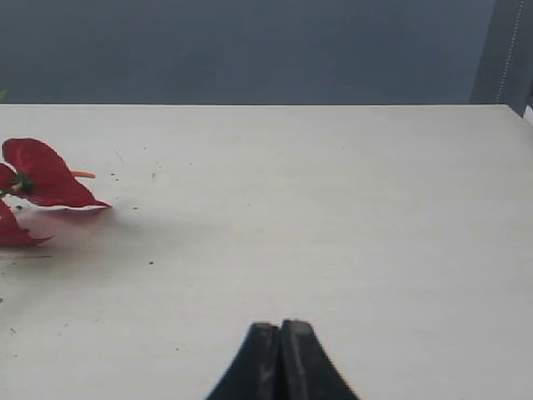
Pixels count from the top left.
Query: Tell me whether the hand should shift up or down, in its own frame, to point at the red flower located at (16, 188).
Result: down
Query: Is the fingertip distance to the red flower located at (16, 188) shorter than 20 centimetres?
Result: no
